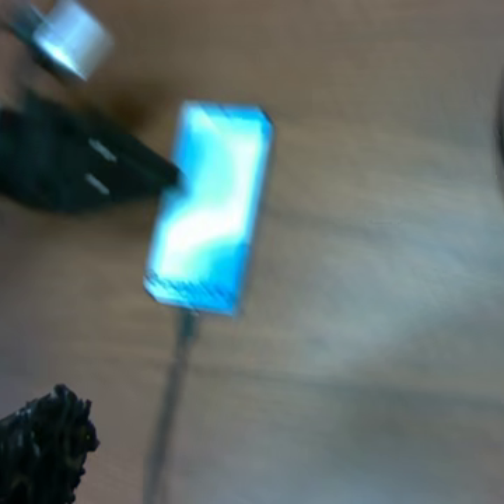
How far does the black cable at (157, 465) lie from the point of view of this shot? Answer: 13.2 in
